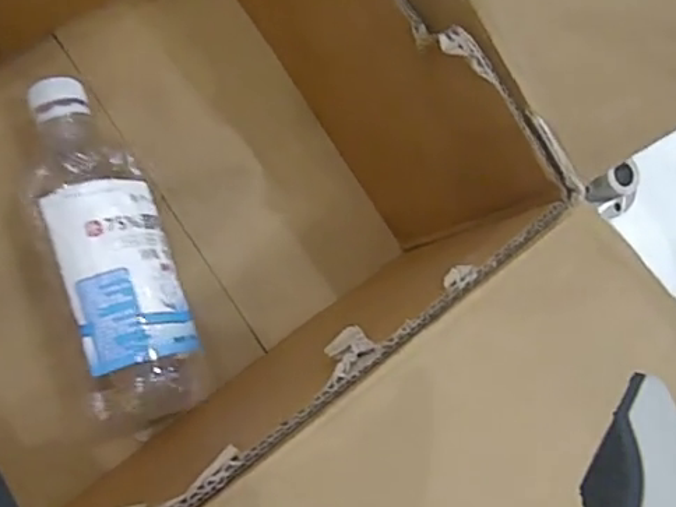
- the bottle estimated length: 18.7 centimetres
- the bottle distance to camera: 32.2 centimetres
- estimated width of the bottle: 5.5 centimetres
